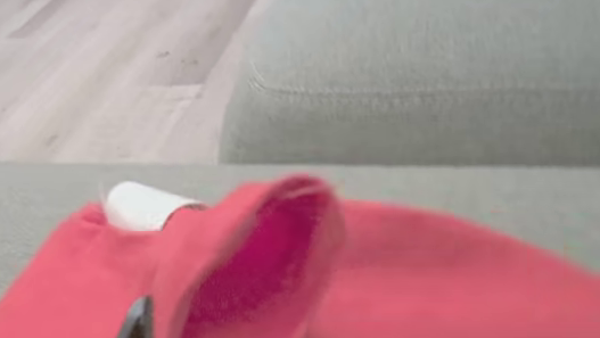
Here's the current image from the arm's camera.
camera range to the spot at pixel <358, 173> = 301 mm.
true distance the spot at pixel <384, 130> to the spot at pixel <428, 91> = 35 mm.
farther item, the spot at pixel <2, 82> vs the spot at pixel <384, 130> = The spot at pixel <2, 82>.
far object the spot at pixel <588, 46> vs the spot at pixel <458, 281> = The spot at pixel <588, 46>.
